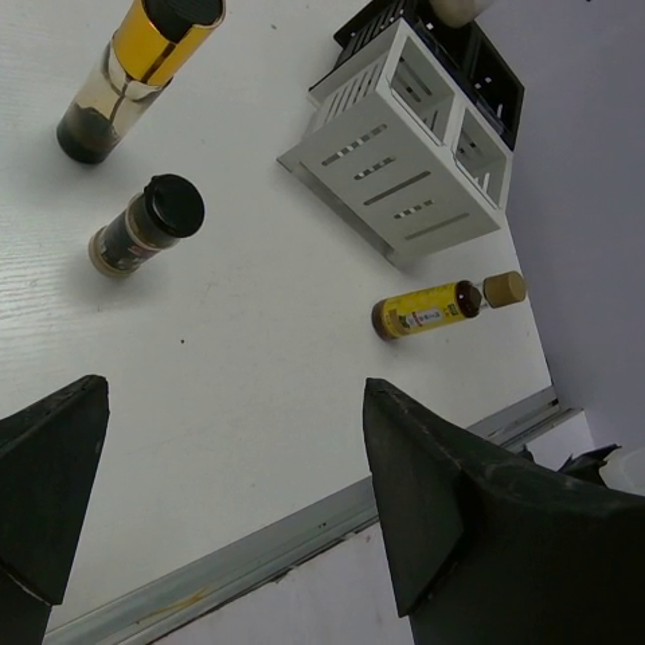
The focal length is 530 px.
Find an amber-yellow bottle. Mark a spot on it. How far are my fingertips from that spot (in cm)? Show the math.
Where the fingertips would meet: at (232, 387), depth ≈ 14.9 cm
Amber-yellow bottle: at (425, 309), depth ≈ 51.2 cm
Forward = object depth − fingertip depth = 51.2 − 14.9 = 36.3 cm
Right of the fingertips ≈ 17.4 cm
Down from the fingertips ≈ -3.4 cm
Total distance = √(forward² + right² + down²) = √(36.3² + 17.4² + (-3.4)²) = 40.4 cm
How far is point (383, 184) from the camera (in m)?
0.506
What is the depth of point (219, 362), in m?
0.444
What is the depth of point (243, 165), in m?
0.500
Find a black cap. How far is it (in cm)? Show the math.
Pixel: (174, 200)
Opposite edges: (174, 175), (174, 237)
Apparent size = 237 − 175 = 62 px
Real size ≈ 3.9 cm
Distance from the camera = focal length × real size / apparent size = 530 × 3.9 / 62 = 33.3 cm
